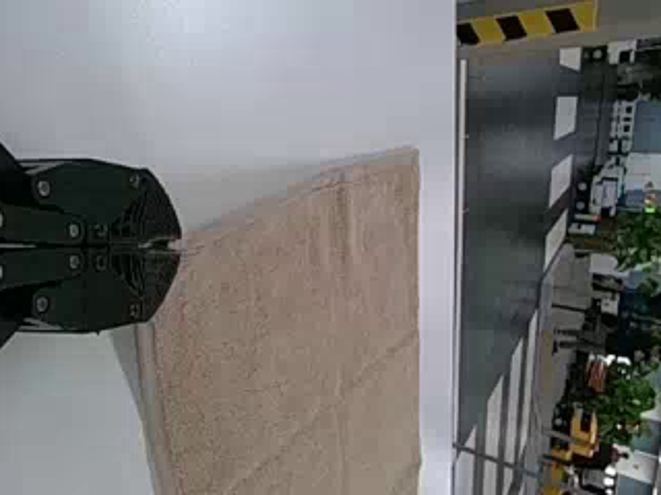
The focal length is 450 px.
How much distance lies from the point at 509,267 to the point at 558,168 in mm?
2686

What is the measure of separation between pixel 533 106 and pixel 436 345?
4856 millimetres

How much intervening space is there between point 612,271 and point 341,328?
9.257 m

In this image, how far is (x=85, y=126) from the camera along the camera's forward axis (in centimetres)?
20.3

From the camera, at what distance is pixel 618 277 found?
809.4cm

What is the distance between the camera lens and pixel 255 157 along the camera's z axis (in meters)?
0.288

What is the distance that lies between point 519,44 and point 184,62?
2168 mm

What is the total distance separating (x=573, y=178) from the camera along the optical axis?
7812 millimetres

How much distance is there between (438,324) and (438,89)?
0.974 feet

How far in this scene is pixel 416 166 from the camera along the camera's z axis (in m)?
0.455

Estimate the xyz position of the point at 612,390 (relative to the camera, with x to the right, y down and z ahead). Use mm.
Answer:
(5752, 2933, 9081)

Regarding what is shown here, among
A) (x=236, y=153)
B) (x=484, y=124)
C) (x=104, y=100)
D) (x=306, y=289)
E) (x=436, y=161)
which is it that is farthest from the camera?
(x=484, y=124)

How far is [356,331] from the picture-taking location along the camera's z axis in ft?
1.309

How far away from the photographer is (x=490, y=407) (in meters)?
4.550

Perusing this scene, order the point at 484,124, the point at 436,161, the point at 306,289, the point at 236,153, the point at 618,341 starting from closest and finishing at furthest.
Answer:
the point at 236,153, the point at 306,289, the point at 436,161, the point at 484,124, the point at 618,341

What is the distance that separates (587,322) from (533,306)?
238.3cm

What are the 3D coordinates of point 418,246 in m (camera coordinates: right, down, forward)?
(0.094, -0.001, 0.481)

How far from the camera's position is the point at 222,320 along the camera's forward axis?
0.892 ft

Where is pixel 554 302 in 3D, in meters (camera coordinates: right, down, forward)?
(3.354, 0.821, 6.683)

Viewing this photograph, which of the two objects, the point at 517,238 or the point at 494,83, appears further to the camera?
the point at 517,238

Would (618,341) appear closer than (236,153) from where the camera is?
No

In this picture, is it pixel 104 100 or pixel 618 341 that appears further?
pixel 618 341

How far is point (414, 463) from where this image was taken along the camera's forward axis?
0.553m
